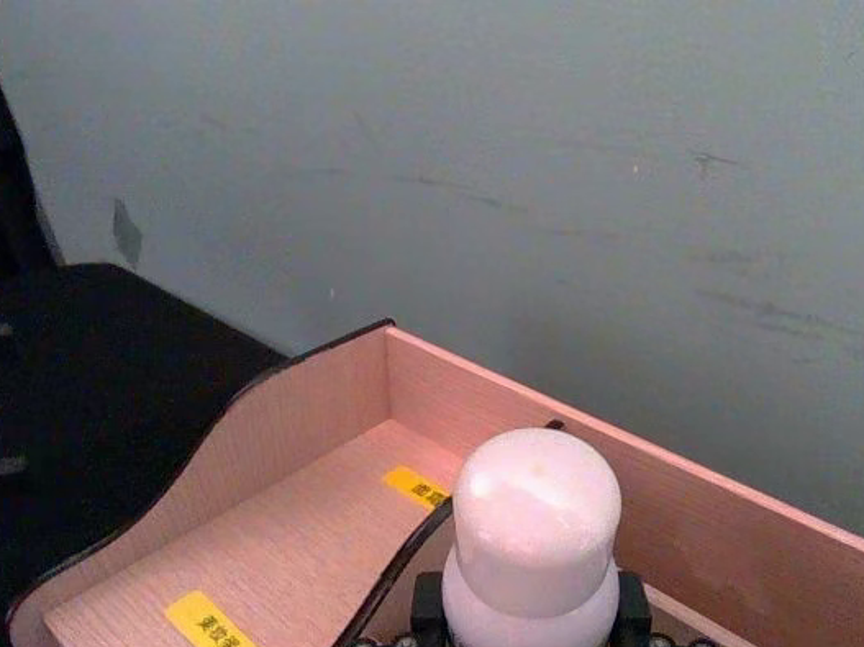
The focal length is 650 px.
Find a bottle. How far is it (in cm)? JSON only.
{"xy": [528, 572], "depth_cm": 12.6}
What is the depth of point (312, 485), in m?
0.297
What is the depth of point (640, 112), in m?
0.288
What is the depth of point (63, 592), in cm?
23.6
